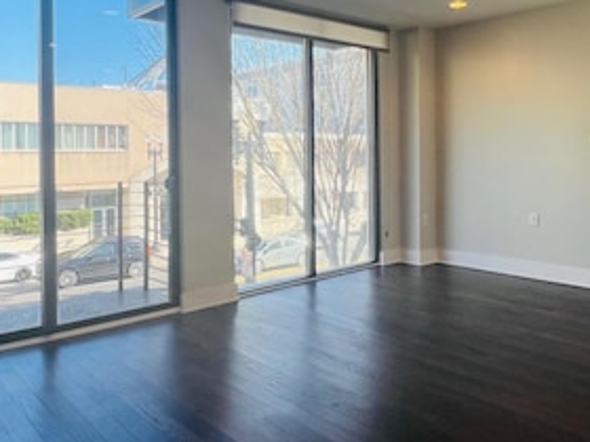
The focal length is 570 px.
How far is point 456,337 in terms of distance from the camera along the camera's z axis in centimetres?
367

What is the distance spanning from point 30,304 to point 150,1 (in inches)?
89.8

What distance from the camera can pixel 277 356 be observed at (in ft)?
11.2

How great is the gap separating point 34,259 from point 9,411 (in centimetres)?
124

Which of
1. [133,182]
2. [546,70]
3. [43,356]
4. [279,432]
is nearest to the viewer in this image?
[279,432]

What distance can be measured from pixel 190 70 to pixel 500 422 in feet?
10.4

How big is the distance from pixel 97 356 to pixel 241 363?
2.87 feet

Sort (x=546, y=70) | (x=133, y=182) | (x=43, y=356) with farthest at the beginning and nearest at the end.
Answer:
(x=546, y=70) → (x=133, y=182) → (x=43, y=356)

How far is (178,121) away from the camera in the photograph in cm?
429

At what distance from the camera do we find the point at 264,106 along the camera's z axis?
4965mm

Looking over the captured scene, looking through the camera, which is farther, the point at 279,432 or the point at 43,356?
the point at 43,356

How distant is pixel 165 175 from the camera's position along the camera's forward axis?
4335mm

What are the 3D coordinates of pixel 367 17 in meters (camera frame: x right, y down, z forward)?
(0.71, -2.00, 5.34)

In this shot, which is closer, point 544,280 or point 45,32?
point 45,32

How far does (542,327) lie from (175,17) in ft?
11.2

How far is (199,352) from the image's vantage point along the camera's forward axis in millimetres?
3551

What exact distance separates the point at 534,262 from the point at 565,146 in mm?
1118

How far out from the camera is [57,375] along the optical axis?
3236 mm

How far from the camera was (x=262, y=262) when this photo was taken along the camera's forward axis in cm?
515

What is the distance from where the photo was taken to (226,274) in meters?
4.70

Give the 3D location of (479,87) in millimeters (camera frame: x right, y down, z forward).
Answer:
(1856, -1362, 5547)

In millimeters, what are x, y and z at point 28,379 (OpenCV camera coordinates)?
(-1409, 821, 3182)

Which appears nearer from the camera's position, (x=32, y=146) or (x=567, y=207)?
(x=32, y=146)
